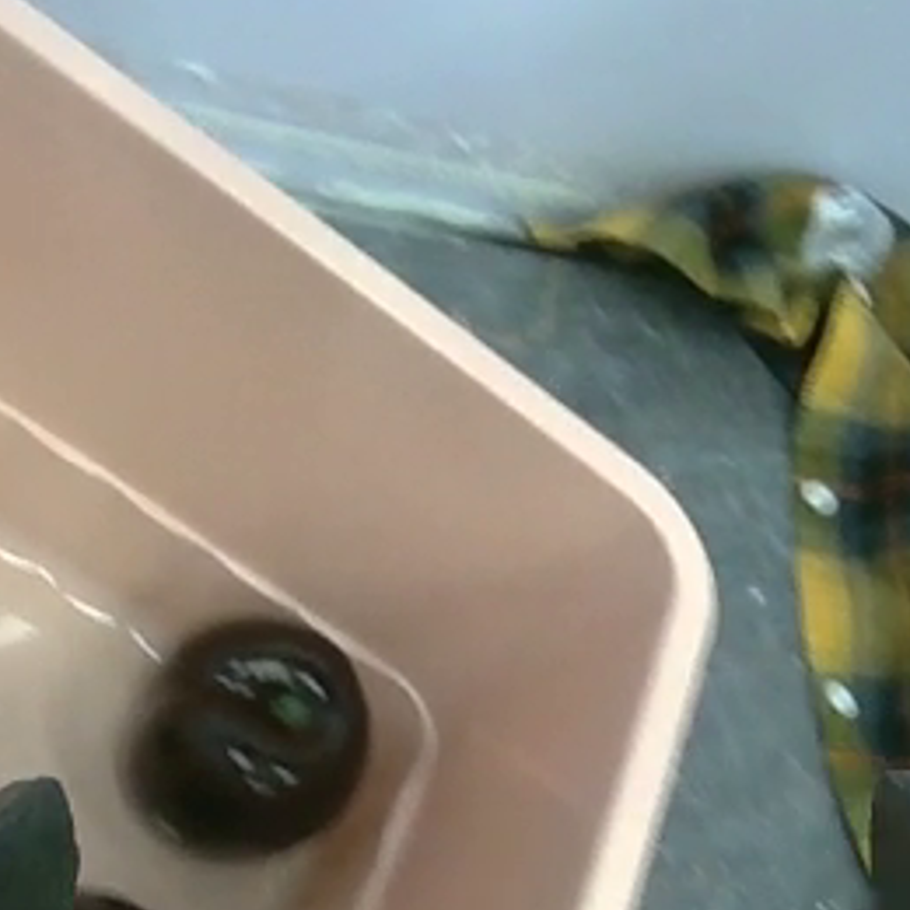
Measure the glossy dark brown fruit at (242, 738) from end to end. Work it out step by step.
Physical size ~ 6.0 cm
Endpoints: (134, 738), (369, 738)
Size in the image = 369 - 134 = 235 px
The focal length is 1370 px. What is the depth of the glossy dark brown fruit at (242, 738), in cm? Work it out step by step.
Distance = focal length * physical size / size in the image = 1370 * 6.0 / 235 = 35.0 cm
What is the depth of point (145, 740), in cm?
35.0
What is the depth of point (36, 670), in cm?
37.6
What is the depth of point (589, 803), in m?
0.288
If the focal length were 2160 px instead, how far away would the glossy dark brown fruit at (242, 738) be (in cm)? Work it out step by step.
Distance = focal length * physical size / size in the image = 2160 * 6.0 / 235 = 55.1 cm
